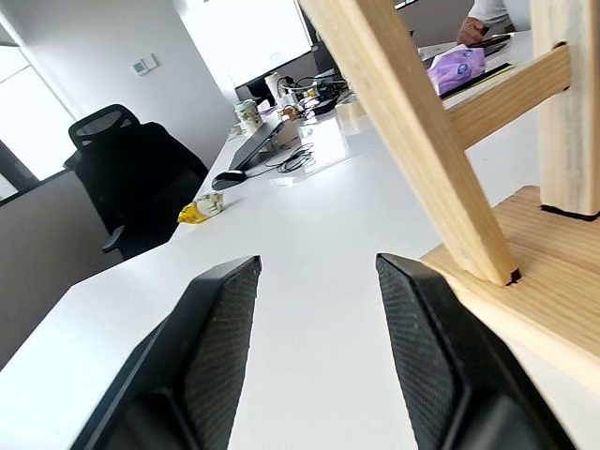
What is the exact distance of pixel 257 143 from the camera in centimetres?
85.2

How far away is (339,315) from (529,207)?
0.621 ft

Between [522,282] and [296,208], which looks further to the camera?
[296,208]

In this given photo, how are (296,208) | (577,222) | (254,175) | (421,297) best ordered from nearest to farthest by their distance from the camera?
(421,297) < (577,222) < (296,208) < (254,175)

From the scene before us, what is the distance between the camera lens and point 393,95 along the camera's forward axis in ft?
0.483

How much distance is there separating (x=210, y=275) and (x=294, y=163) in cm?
67.6

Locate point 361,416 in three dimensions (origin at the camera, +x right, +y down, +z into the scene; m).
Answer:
(0.033, 0.112, 0.184)

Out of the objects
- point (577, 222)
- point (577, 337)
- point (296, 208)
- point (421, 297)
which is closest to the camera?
point (421, 297)

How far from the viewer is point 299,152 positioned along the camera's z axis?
2.561ft

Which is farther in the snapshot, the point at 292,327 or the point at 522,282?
the point at 292,327

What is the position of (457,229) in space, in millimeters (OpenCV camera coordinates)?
(96, -9, 184)

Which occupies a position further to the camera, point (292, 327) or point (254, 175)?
point (254, 175)

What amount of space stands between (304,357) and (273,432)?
0.190ft

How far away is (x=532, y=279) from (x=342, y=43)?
18.8 centimetres

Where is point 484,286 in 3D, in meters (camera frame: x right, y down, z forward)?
(0.121, 0.030, 0.199)

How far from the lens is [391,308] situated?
0.086 meters

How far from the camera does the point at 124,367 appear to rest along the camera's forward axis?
5.7 cm

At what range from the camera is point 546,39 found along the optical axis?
0.180 meters

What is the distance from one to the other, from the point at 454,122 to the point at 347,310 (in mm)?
172

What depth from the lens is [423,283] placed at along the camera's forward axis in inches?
2.78

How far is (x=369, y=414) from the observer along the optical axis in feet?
0.599

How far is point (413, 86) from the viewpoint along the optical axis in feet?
0.471

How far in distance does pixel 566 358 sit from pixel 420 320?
159 mm
